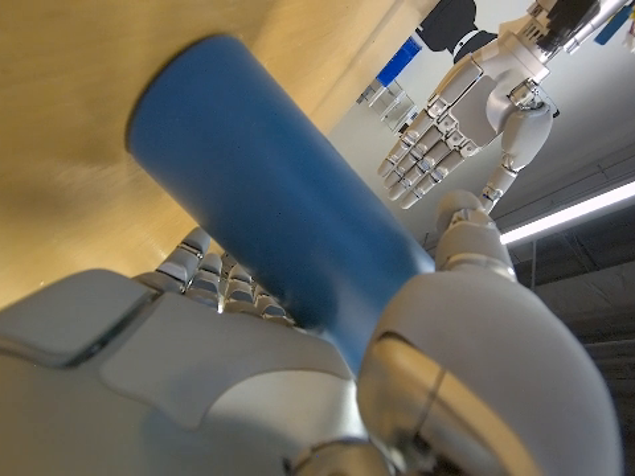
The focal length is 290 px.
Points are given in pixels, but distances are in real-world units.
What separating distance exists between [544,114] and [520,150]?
0.041 metres

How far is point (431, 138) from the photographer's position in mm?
402

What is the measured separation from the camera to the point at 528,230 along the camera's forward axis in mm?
2816

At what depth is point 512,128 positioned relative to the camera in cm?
35.8

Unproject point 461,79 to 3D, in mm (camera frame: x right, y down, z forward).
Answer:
(167, -171, 357)

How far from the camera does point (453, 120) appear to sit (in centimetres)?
38.2

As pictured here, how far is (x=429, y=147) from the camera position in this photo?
0.408 m

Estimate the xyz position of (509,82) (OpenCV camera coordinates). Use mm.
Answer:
(212, -159, 340)

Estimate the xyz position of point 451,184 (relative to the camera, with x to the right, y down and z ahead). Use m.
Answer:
(1.822, -0.671, 4.120)

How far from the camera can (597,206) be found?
2534 millimetres

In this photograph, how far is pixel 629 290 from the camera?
7.434ft

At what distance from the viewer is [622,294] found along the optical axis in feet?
7.468

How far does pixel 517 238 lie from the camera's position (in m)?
2.871
